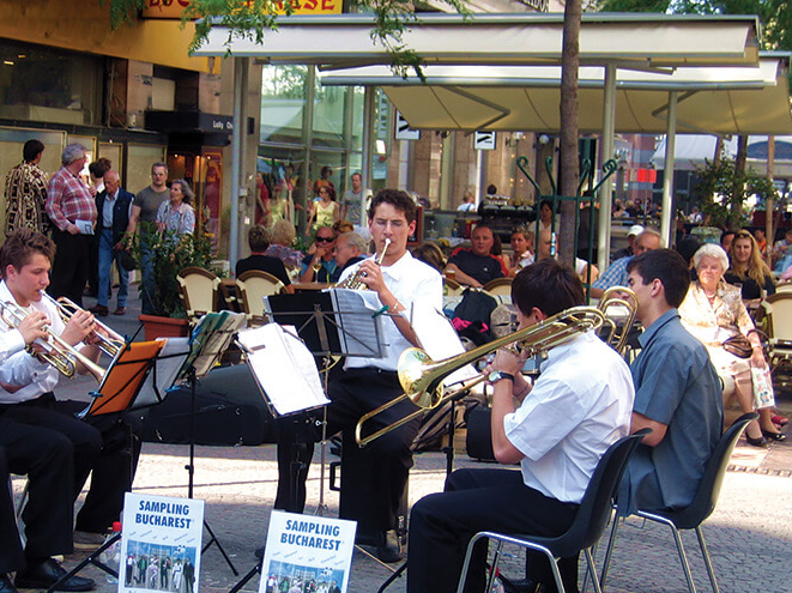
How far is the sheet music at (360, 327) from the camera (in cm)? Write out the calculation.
Edges: (356, 289), (357, 358)
Actual span ≈ 30.0 cm
Span in the image = √((357 - 356)² + (358 - 289)²) = 69 px
Focal length ≈ 1170 px
Depth = focal length × actual span / span in the image = 1170 × 30.0 / 69 = 508.7 cm
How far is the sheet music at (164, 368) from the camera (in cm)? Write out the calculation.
Edges: (187, 337), (133, 408)
Actual span ≈ 38.3 cm
Span in the image = √((187 - 133)² + (408 - 337)²) = 89 px
Depth = focal length × actual span / span in the image = 1170 × 38.3 / 89 = 503.5 cm
